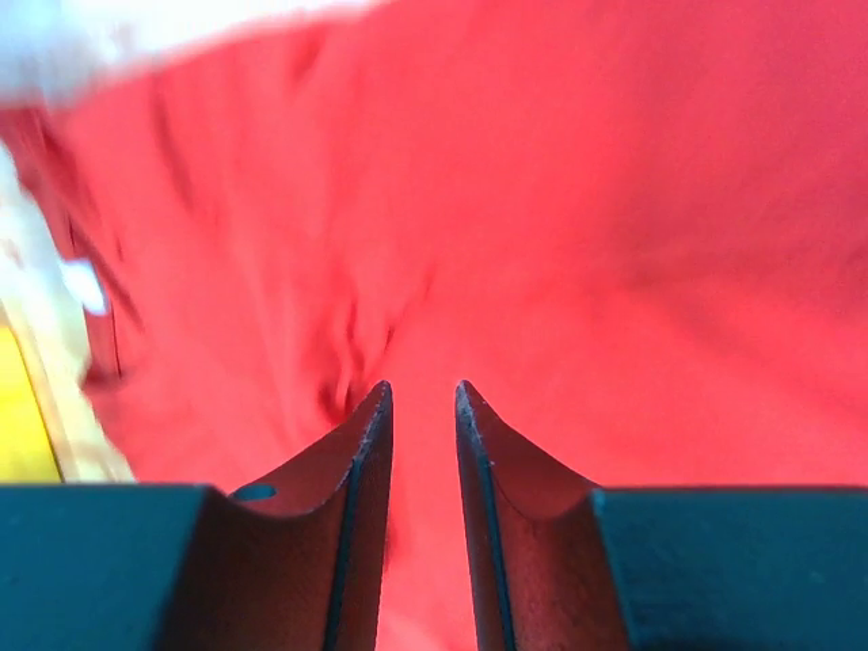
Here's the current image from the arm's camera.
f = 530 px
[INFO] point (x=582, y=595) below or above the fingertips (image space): below
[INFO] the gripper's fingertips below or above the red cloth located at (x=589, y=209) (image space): below
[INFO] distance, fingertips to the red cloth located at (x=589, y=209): 3.7 inches
